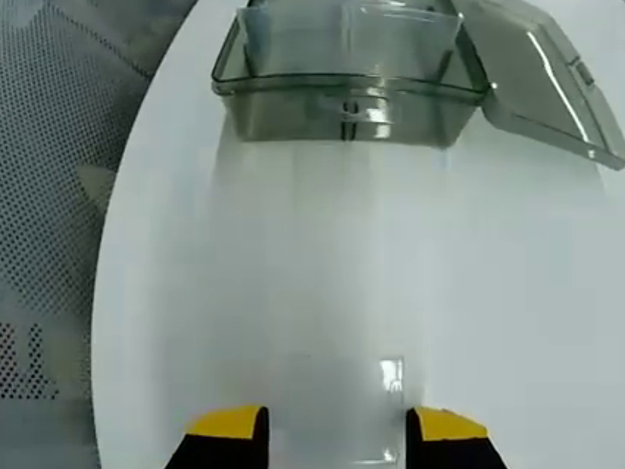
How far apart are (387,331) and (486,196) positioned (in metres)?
0.08

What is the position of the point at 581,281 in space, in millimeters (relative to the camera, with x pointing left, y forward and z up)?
(-144, 120, -20)

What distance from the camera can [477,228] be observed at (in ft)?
0.44

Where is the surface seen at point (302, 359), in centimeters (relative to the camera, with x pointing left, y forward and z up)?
(0.5, 12.0, -5.1)

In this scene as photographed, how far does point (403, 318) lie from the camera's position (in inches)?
4.82

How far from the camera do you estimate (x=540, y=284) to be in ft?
0.40

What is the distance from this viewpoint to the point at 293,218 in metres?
0.14

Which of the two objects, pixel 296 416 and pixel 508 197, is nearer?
pixel 296 416

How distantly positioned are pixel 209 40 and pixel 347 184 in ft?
0.54

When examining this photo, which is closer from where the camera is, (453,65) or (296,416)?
(296,416)

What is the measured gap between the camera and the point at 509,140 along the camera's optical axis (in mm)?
149

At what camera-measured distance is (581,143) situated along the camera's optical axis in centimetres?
11.4

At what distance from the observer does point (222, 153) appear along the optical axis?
15.5 centimetres

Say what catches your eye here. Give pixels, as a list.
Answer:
- box (352, 52)

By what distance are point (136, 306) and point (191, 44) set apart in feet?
0.62

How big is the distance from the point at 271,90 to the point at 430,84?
61 mm

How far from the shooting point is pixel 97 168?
158mm
